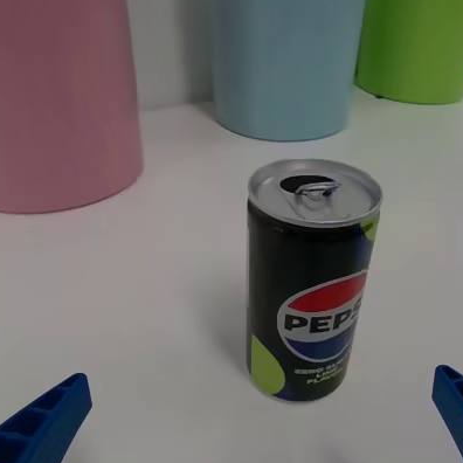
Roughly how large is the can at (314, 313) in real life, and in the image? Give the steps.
True span ≈ 11.1 cm
Endpoints: (314, 159), (314, 400)
Apparent span = 400 - 159 = 241 px
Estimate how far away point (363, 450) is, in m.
0.20
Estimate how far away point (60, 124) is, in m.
0.32
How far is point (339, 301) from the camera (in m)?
0.18
